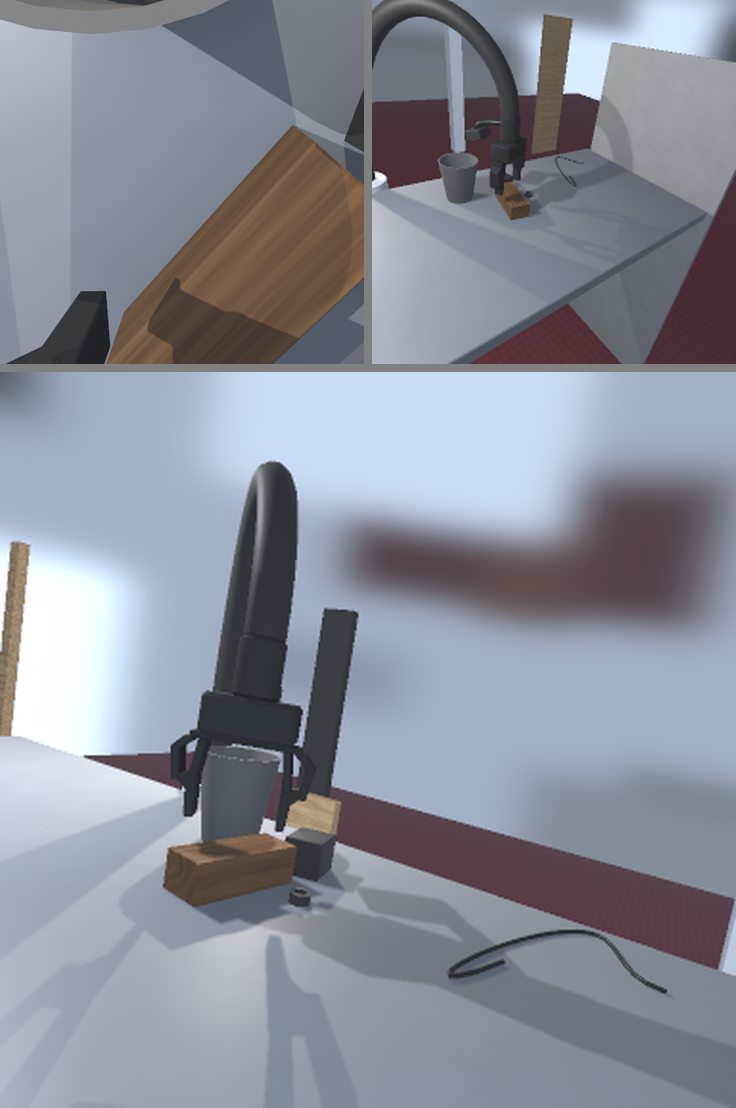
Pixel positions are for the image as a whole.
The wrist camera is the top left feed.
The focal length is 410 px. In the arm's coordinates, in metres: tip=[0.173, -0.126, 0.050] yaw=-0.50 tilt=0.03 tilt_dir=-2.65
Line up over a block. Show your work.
Block: at (262, 264)
Going straight down, the gripper lands at: (233, 283)
Gap right in the picture ~ 0.010 m
Gap up in the picture ~ 0.007 m
Picture right, in the arm's axes = (cos(yaw), sin(yaw)) = (cos(-0.50), sin(-0.50)) = (0.878, -0.479)
Picture up, in the arm's axes = (-sin(yaw), cos(yaw)) = (0.479, 0.878)
Move = gap right * picture right + gap up * picture up = 0.010 * (0.878, -0.479) + 0.007 * (0.479, 0.878) = (0.012, 0.001) m
Target = tip + move = (0.173, -0.126) + (0.012, 0.001) = (0.185, -0.125) m
Length of the move = sqrt(0.012**2 + 0.001**2) = 0.012 m
Already lined up (within 0.02 m)? 0.012 < 0.02, so yes
